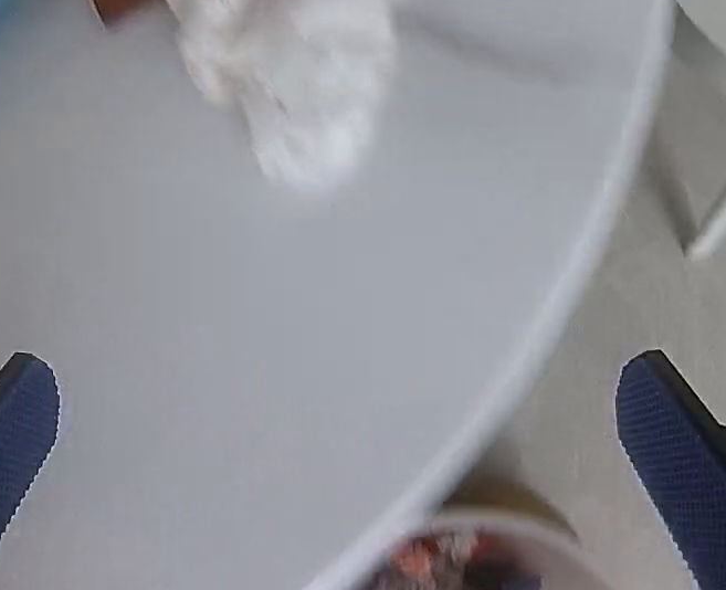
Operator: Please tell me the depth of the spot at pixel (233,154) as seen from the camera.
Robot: 24.7 centimeters
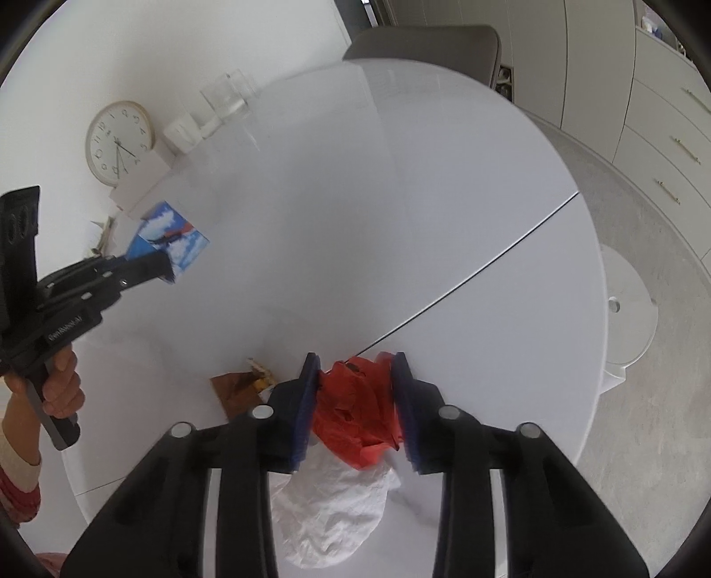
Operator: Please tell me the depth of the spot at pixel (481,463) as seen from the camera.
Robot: 5.4 centimeters
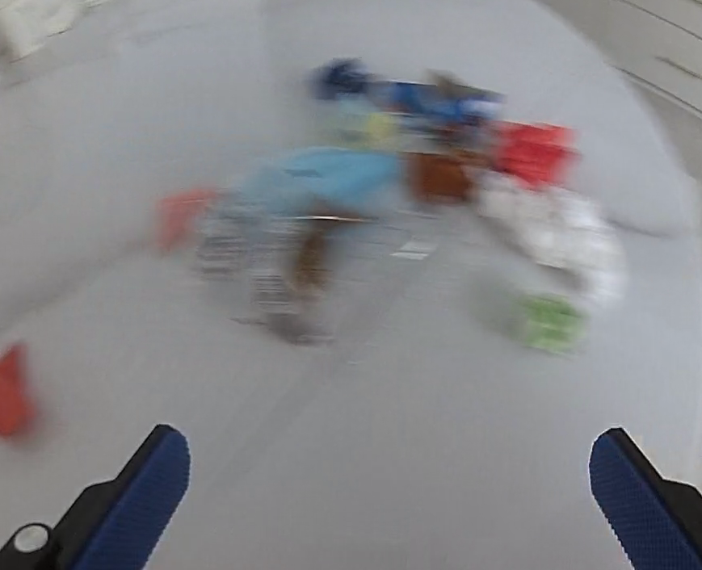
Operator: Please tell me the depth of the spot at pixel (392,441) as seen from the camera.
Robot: 27.2 centimeters
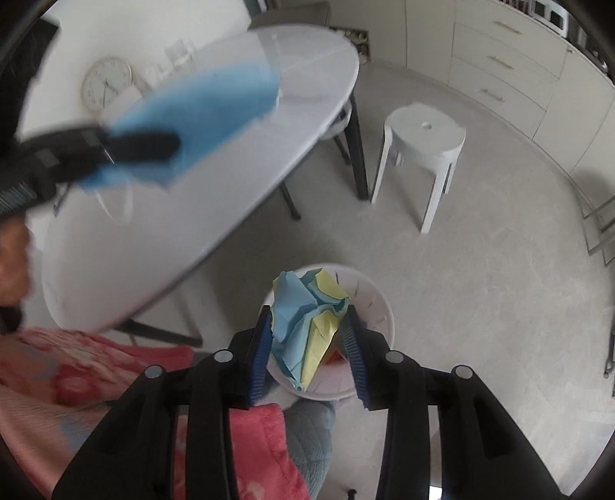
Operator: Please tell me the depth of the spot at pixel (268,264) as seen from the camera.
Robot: 106.3 centimeters
